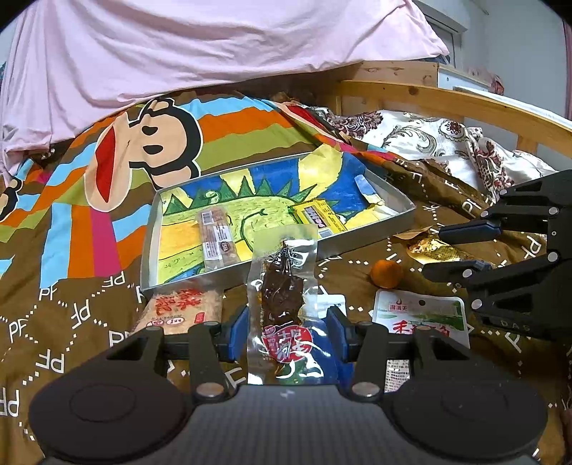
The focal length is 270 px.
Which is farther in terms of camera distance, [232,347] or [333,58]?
[333,58]

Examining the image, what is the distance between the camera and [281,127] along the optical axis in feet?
1.83

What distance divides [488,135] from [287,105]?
523 millimetres

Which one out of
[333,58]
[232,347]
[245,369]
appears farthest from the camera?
[333,58]

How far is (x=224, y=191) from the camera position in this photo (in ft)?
1.47

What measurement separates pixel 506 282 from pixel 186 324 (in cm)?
22.2

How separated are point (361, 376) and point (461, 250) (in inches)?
6.98

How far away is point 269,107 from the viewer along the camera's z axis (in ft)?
2.05

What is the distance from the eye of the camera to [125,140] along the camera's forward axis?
0.47m

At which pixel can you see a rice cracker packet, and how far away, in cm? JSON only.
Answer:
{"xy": [182, 311], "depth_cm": 21.3}

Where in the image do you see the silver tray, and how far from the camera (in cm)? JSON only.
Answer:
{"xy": [402, 216], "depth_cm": 30.9}

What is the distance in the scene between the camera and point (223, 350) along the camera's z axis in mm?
100

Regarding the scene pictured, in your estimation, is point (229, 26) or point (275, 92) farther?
point (275, 92)

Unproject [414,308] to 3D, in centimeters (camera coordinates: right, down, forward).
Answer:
(11.9, 5.7, 22.8)

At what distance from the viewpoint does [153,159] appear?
47.9 cm

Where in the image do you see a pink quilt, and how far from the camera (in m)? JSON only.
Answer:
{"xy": [215, 47], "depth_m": 0.558}

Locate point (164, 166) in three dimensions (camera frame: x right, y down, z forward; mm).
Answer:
(-253, -168, 481)

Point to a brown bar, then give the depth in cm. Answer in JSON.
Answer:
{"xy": [216, 238], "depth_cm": 30.6}

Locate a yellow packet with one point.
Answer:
[318,218]

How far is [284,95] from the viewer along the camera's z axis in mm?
695

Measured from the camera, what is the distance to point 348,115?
778mm

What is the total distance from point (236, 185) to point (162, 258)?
0.634ft
